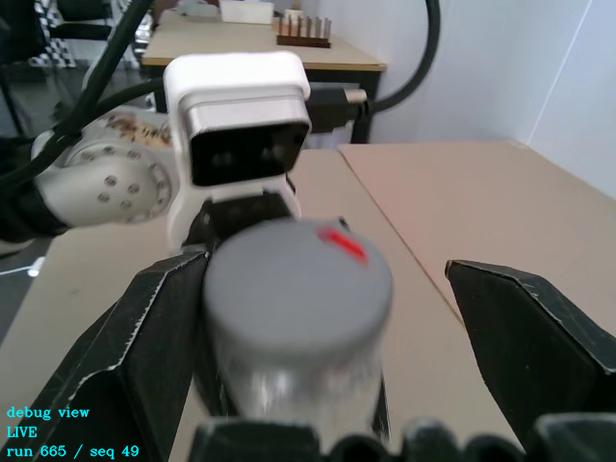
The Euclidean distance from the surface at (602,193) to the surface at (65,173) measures 77.6 cm.
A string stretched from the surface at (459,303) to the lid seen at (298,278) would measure 4.1 cm.
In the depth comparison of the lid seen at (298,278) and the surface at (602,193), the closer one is the lid seen at (298,278).
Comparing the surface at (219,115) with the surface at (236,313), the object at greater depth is the surface at (219,115).
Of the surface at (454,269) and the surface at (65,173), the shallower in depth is the surface at (454,269).
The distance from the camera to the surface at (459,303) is 9.6 cm.
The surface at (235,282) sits 9.2 cm from the camera.
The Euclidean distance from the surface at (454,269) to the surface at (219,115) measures 8.1 cm.
